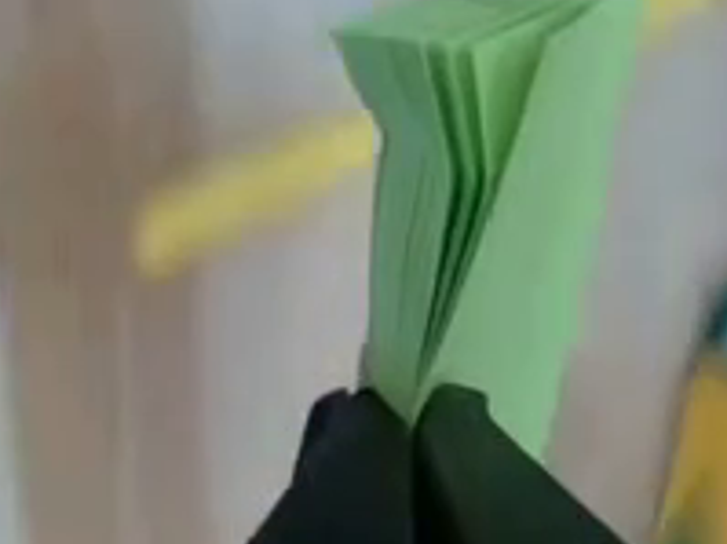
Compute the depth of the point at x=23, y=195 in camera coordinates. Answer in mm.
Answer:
Approx. 217 millimeters
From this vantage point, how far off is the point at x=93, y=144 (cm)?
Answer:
Approx. 22.0 centimeters
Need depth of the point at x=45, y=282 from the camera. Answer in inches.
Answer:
Approx. 8.7 inches
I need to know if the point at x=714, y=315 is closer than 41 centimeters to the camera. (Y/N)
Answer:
Y
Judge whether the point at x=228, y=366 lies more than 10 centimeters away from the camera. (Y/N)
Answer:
Y
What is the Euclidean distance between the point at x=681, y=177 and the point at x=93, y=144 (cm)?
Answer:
Approx. 13.0 centimeters
